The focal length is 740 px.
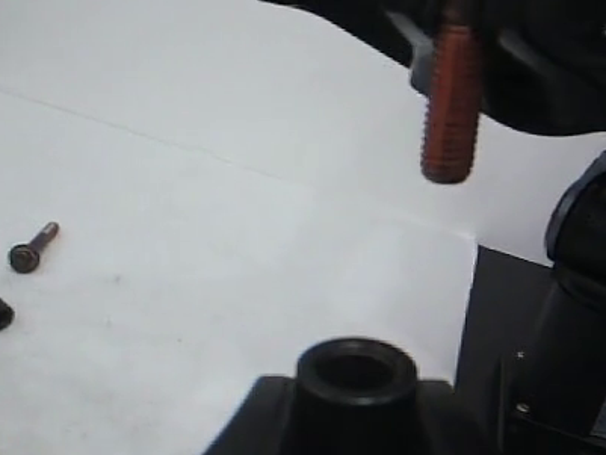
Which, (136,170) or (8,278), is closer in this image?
(8,278)

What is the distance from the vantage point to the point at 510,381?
0.50 meters

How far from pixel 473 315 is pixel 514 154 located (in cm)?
18.2

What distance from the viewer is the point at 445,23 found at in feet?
0.37

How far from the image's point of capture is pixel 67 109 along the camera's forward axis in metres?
0.81

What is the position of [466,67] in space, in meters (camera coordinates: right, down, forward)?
(0.026, -0.025, 0.116)

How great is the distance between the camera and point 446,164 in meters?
0.12

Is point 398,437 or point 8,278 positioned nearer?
point 398,437

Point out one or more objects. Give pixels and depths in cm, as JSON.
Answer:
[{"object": "bolt", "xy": [451, 112], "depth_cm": 12.0}]

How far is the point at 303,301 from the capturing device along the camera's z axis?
1.839ft

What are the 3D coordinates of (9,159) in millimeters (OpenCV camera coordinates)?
(-260, -60, 685)

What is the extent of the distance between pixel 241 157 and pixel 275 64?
10.8 cm

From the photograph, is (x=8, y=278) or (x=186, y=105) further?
(x=186, y=105)

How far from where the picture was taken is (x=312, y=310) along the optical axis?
0.55 meters

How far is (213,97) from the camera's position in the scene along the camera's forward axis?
0.76 m

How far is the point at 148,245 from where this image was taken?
59.1 cm

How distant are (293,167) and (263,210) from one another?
3.26 inches

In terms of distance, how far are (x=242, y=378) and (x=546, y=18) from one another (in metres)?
0.37
